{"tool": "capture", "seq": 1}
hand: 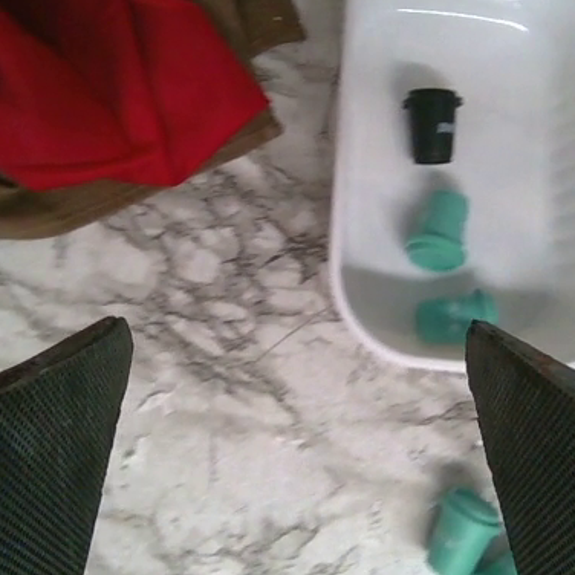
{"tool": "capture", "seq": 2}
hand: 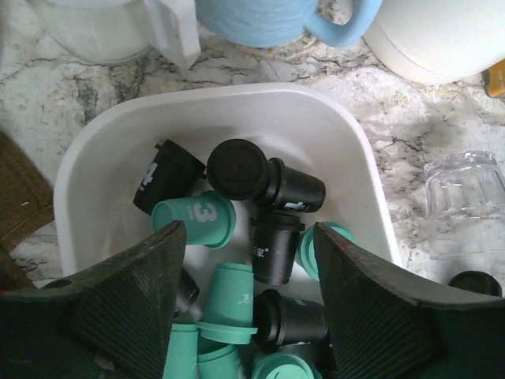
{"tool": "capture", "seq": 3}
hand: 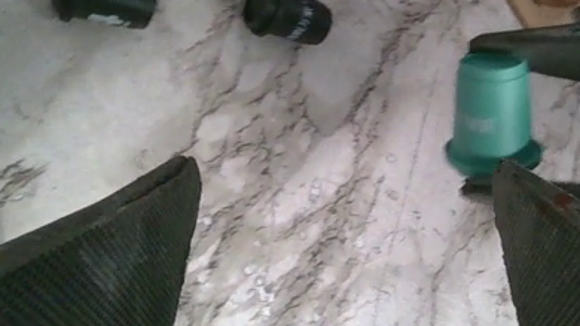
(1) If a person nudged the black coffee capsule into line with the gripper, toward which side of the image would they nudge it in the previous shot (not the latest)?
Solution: Left.
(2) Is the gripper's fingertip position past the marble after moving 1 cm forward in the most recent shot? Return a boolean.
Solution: False
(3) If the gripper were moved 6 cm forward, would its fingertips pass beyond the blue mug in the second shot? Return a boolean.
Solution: False
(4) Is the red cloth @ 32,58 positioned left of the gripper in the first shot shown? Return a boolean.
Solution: True
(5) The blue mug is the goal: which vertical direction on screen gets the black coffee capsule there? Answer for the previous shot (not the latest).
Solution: Up.
